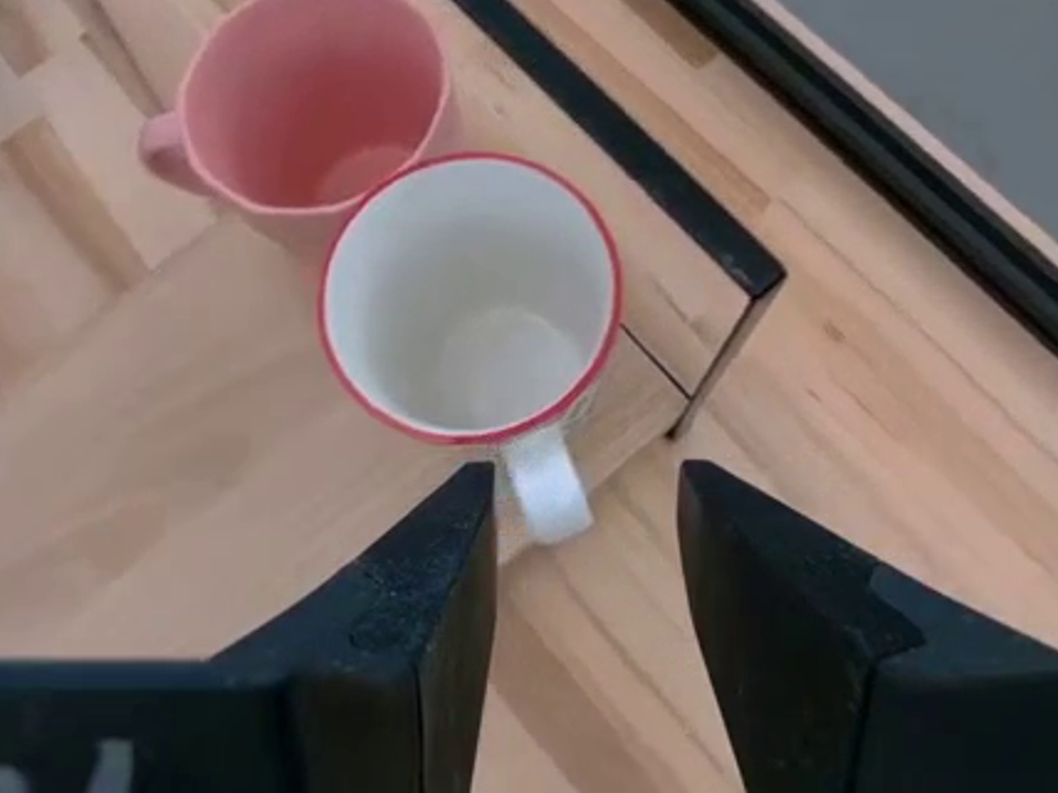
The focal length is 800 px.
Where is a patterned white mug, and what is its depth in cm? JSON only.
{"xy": [468, 297], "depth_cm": 27.0}
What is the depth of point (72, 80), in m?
0.45
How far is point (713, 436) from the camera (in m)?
0.35
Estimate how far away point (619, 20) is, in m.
0.43
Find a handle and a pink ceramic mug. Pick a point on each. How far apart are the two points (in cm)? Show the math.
Handle: pixel (552, 495), depth ≈ 21.3 cm
Pink ceramic mug: pixel (315, 104), depth ≈ 29.1 cm
Gap across the image ≈ 15.3 cm
Depth gap = 29.1 − 21.3 = 7.8 cm
Straight-line distance = √(gap across the image² + depth gap²) = √(15.3² + 7.8²) = 17.2 cm
